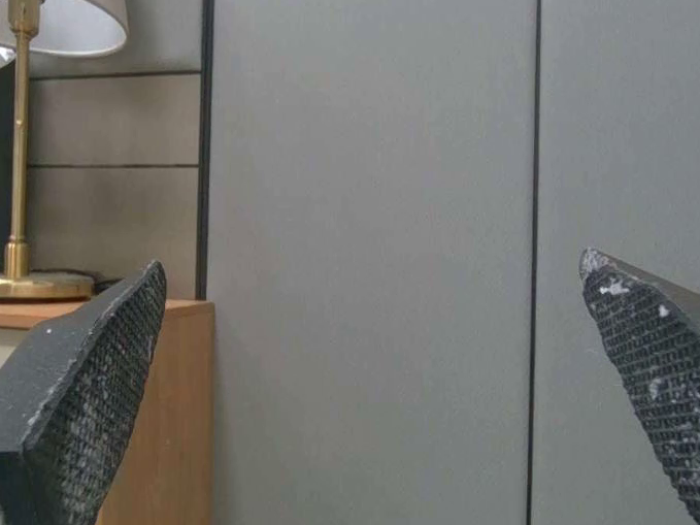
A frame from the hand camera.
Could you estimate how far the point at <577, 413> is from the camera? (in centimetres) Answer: 79.5 cm
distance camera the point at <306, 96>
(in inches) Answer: 32.5 in
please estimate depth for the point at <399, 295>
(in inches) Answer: 33.0 in
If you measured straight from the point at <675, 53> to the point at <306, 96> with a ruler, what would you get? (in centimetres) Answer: 53.8 cm
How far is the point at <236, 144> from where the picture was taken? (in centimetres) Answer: 86.5 cm
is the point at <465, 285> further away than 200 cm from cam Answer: no
